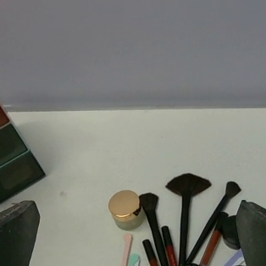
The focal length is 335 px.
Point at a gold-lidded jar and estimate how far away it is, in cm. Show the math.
Location: (125, 207)
Endpoints: (120, 191), (132, 228)
Apparent size = √((132 - 120)² + (228 - 191)²) = 39 px
True size ≈ 6.8 cm
Depth = focal length × true size / apparent size = 335 × 6.8 / 39 = 58.4 cm
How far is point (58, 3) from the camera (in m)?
0.677
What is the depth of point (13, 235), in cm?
12.1
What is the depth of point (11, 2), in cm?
69.9
